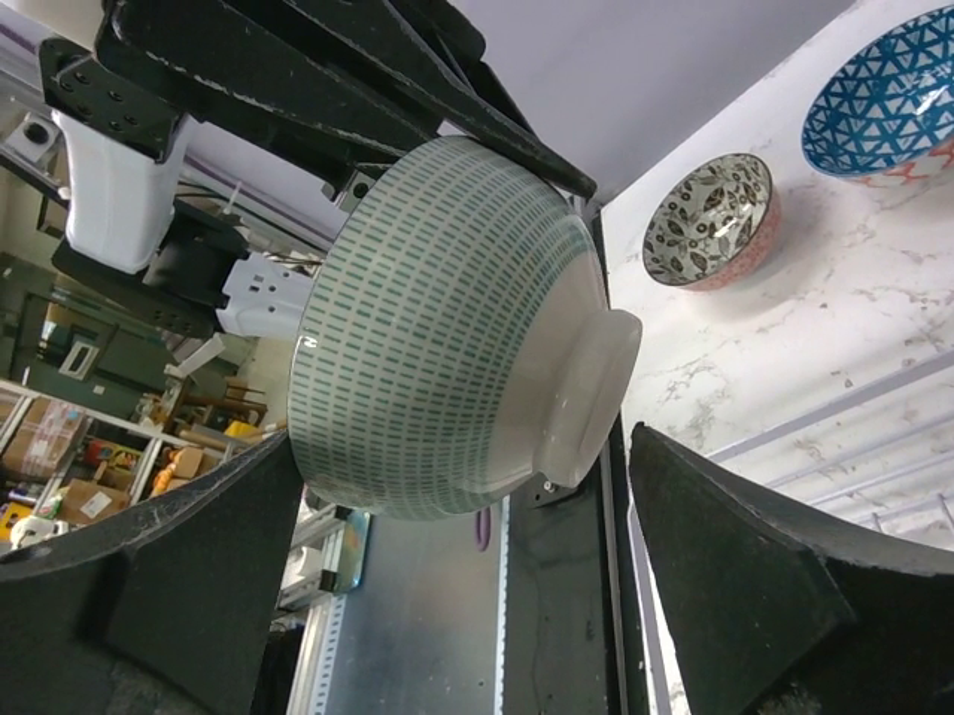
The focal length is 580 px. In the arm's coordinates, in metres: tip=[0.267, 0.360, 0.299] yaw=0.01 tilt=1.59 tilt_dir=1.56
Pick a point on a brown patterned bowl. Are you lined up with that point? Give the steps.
Brown patterned bowl: pixel (713, 230)
Where the gripper would land if it went straight down: (466, 440)
Gap right in the picture ≈ 0.001 m
Gap up in the picture ≈ 0.330 m
Picture right, in the arm's axes = (cos(yaw), sin(yaw)) = (cos(0.01), sin(0.01)) = (1.000, 0.010)
Picture up, in the arm's axes = (-sin(yaw), cos(yaw)) = (-0.010, 1.000)
Move = gap right · picture right + gap up · picture up = 0.001 · (1.000, 0.010) + 0.330 · (-0.010, 1.000) = (-0.002, 0.330) m
Target = tip + move = (0.267, 0.360) + (-0.002, 0.330) = (0.265, 0.690) m
Distance to move = √((-0.002)² + 0.330²) = 0.330 m
Lined up (within 0.02 m)? 0.330 ≥ 0.02, so no
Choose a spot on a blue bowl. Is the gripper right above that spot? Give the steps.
Blue bowl: pixel (880, 125)
Where the gripper would land if it went straight down: (466, 440)
Gap right in the picture ≈ 0.132 m
Gap up in the picture ≈ 0.305 m
Picture right, in the arm's axes = (cos(yaw), sin(yaw)) = (cos(0.01), sin(0.01)) = (1.000, 0.010)
Picture up, in the arm's axes = (-sin(yaw), cos(yaw)) = (-0.010, 1.000)
Move = gap right · picture right + gap up · picture up = 0.132 · (1.000, 0.010) + 0.305 · (-0.010, 1.000) = (0.129, 0.306) m
Target = tip + move = (0.267, 0.360) + (0.129, 0.306) = (0.396, 0.666) m
Distance to move = √(0.129² + 0.306²) = 0.332 m
Lined up (within 0.02 m)? 0.332 ≥ 0.02, so no
